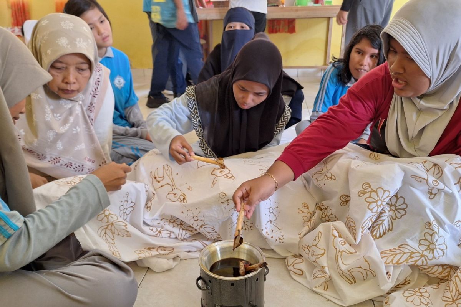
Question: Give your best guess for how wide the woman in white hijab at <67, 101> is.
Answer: Roughly 0.38 metres

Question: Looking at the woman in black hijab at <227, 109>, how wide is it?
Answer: Roughly 0.38 metres

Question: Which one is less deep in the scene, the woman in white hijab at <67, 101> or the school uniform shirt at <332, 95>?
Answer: The woman in white hijab

